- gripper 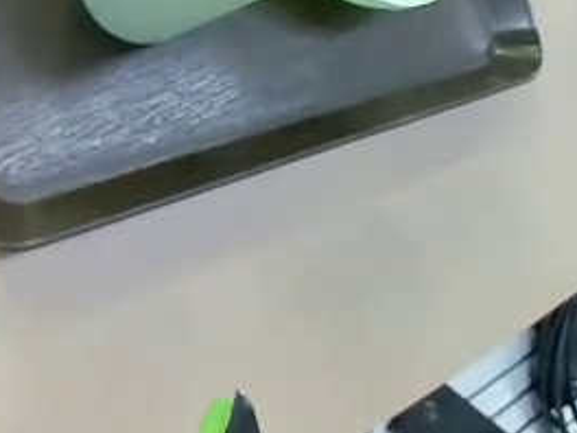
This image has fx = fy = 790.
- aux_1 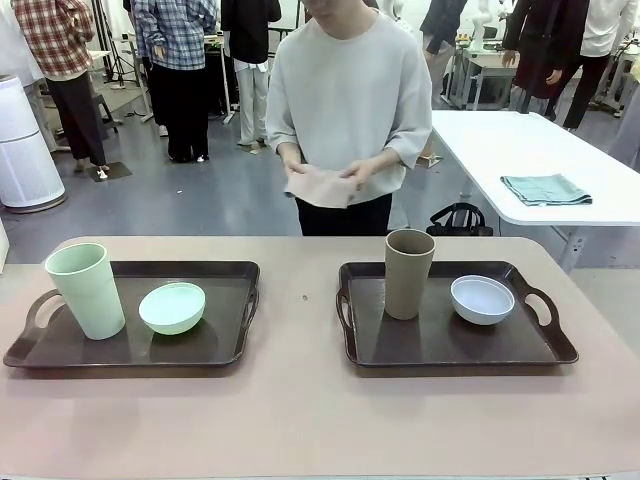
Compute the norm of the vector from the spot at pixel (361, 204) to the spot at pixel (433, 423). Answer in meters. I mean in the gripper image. 0.265 metres
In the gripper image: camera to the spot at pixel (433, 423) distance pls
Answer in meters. 0.635 metres
